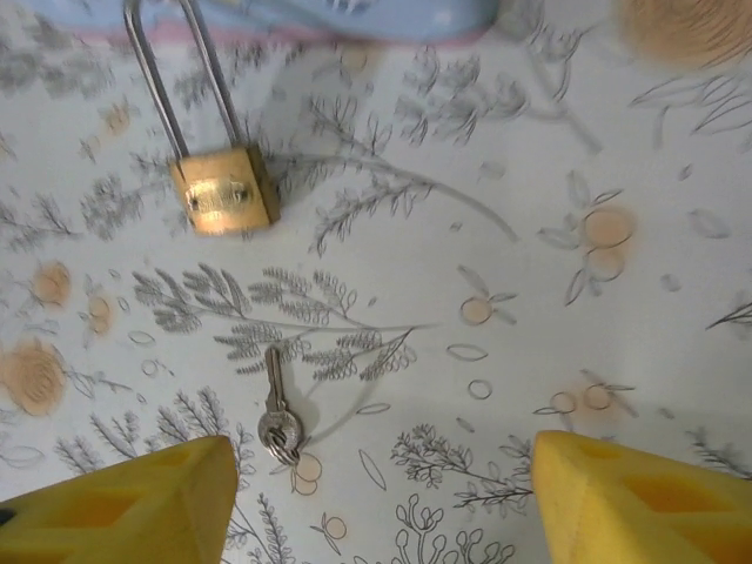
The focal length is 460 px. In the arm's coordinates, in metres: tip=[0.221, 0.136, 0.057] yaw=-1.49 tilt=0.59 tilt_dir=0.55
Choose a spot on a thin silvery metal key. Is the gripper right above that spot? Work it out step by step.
Thin silvery metal key: at (280, 431)
Where the gripper would land: (428, 412)
Gap right in the image ≈ -0.049 m
Gap up in the image ≈ -0.008 m
Image right, in the arm's axes = (cos(yaw), sin(yaw)) = (cos(-1.49), sin(-1.49)) = (0.081, -0.997)
Image up, in the arm's axes = (-sin(yaw), cos(yaw)) = (0.997, 0.081)
Move = gap right · image right + gap up · image up = -0.049 · (0.081, -0.997) + (-0.008) · (0.997, 0.081) = (-0.012, 0.048) m
Goal = tip + move = (0.221, 0.136) + (-0.012, 0.048) = (0.209, 0.184) m
Distance to move = √((-0.012)² + 0.048²) = 0.049 m
Lined up (within 0.02 m)? 0.049 ≥ 0.02, so no
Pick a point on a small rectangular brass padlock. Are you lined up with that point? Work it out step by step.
Small rectangular brass padlock: at (226, 190)
Where the gripper would land: (428, 412)
Gap right in the image ≈ -0.056 m
Gap up in the image ≈ 0.068 m
Image right, in the arm's axes = (cos(yaw), sin(yaw)) = (cos(-1.49), sin(-1.49)) = (0.081, -0.997)
Image up, in the arm's axes = (-sin(yaw), cos(yaw)) = (0.997, 0.081)
Move = gap right · image right + gap up · image up = -0.056 · (0.081, -0.997) + 0.068 · (0.997, 0.081) = (0.063, 0.061) m
Goal = tip + move = (0.221, 0.136) + (0.063, 0.061) = (0.284, 0.197) m
Distance to move = √(0.063² + 0.061²) = 0.088 m
Lined up (within 0.02 m)? 0.088 ≥ 0.02, so no
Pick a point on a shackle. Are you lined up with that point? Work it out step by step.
Shackle: at (145, 58)
Where the gripper would land: (428, 412)
Gap right in the image ≈ -0.073 m
Gap up in the image ≈ 0.104 m
Image right, in the arm's axes = (cos(yaw), sin(yaw)) = (cos(-1.49), sin(-1.49)) = (0.081, -0.997)
Image up, in the arm's axes = (-sin(yaw), cos(yaw)) = (0.997, 0.081)
Move = gap right · image right + gap up · image up = -0.073 · (0.081, -0.997) + 0.104 · (0.997, 0.081) = (0.098, 0.081) m
Goal = tip + move = (0.221, 0.136) + (0.098, 0.081) = (0.319, 0.217) m
Distance to move = √(0.098² + 0.081²) = 0.127 m
Lined up (within 0.02 m)? 0.127 ≥ 0.02, so no
